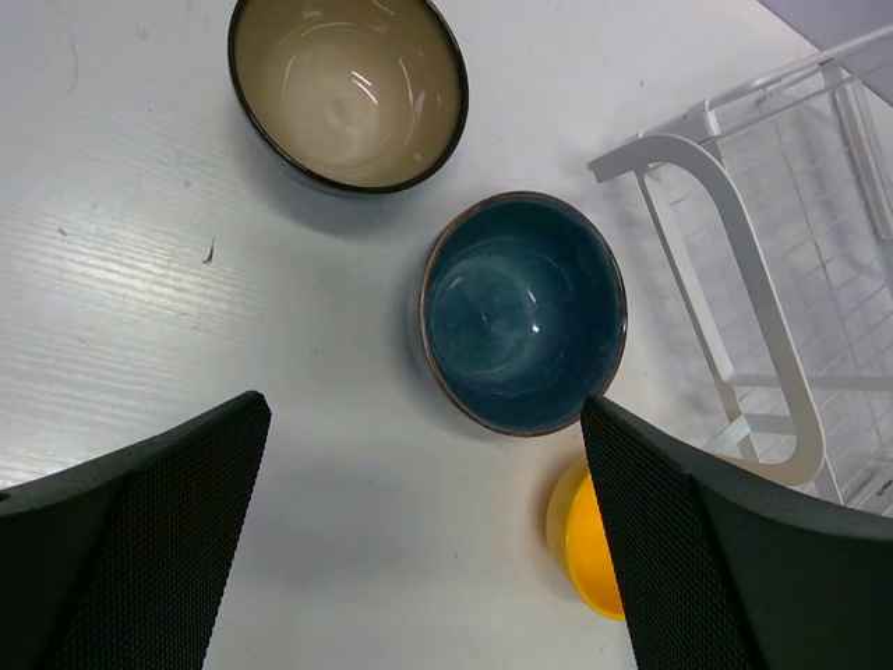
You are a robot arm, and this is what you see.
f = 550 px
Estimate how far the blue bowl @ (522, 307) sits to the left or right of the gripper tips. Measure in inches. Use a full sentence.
Centering the tool tip on the blue bowl @ (522, 307) calls for a sideways translation of 2.3 in to the right.

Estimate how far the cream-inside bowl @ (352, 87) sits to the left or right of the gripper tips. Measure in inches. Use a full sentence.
Centering the tool tip on the cream-inside bowl @ (352, 87) calls for a sideways translation of 2.1 in to the left.

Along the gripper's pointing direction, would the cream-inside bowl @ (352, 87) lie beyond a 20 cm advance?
Yep.

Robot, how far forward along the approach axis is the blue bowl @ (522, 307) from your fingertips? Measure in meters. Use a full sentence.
Moving straight along its axis, the tool tip reaches the level of the blue bowl @ (522, 307) after 0.175 m.

